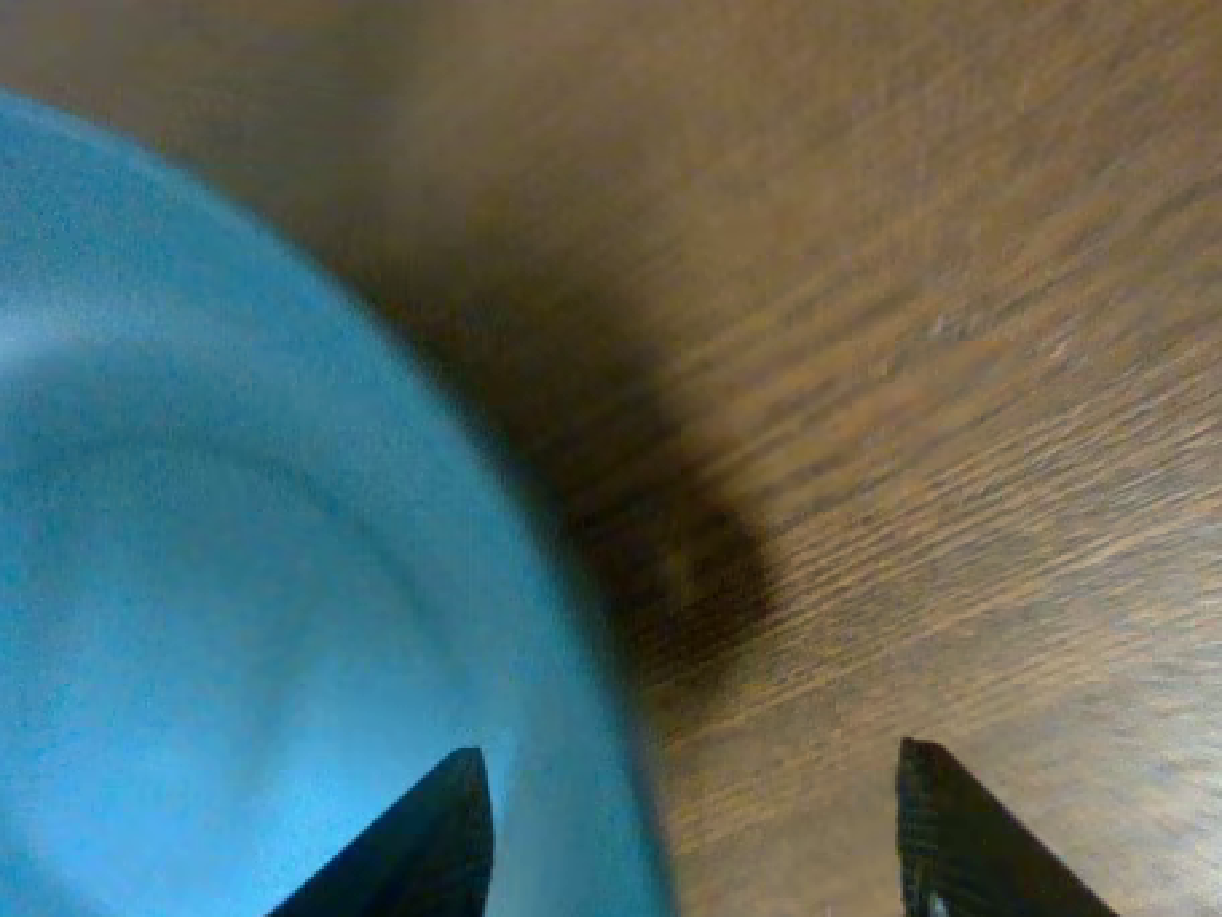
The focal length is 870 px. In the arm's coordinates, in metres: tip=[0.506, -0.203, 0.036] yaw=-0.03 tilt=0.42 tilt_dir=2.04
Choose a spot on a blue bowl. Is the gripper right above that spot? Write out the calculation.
Blue bowl: pixel (148, 537)
Spot straight below the gripper: (723, 696)
Offset right in the picture ≈ -0.099 m
Offset up in the picture ≈ 0.021 m
Picture right, in the arm's axes = (cos(yaw), sin(yaw)) = (cos(-0.03), sin(-0.03)) = (1.000, -0.030)
Picture up, in the arm's axes = (-sin(yaw), cos(yaw)) = (0.030, 1.000)
Move = offset right × picture right + offset up × picture up = -0.099 × (1.000, -0.030) + 0.021 × (0.030, 1.000) = (-0.098, 0.024) m
New position = tip + move = (0.506, -0.203) + (-0.098, 0.024) = (0.408, -0.179) m
Length of the move = √((-0.098)² + 0.024²) = 0.101 m
Lined up (within 0.02 m)? 0.101 ≥ 0.02, so no
